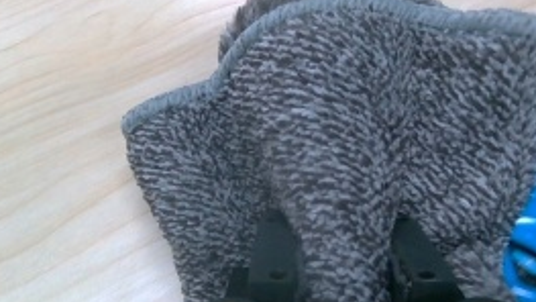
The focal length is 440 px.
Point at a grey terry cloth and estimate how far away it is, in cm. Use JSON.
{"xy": [361, 119], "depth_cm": 8.3}
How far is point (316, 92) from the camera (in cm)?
8.3
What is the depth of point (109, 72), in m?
0.141
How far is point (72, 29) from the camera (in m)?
0.146
